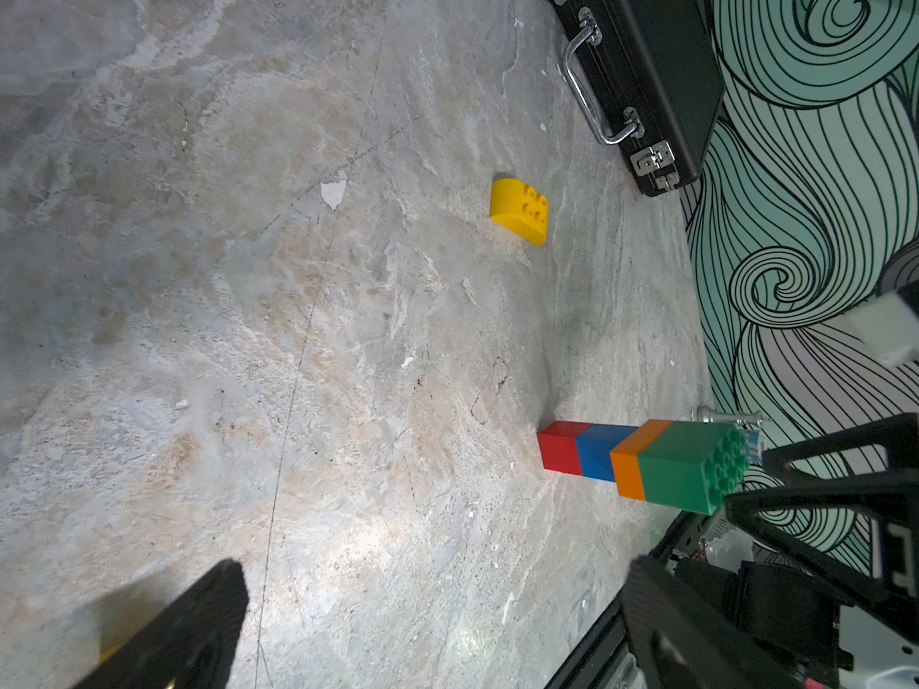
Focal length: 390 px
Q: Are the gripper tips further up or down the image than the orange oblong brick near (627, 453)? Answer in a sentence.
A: The gripper tips are further down in the image.
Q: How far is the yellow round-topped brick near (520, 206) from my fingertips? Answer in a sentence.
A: That's about 11.5 inches.
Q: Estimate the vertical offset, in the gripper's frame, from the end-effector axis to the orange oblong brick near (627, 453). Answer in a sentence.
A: It's 3.6 inches down.
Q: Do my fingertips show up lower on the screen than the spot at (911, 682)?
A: No.
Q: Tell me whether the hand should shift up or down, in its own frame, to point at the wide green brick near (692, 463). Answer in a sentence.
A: It's down.
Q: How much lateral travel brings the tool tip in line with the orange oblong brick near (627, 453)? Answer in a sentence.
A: I'd say 5.2 inches right.
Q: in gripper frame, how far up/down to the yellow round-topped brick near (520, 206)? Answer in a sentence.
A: Shift 1.7 inches up.
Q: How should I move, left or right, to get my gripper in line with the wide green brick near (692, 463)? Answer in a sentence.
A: I'd say right.
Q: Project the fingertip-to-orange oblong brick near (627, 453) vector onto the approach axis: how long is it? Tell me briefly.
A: About 5.8 inches along the axis.
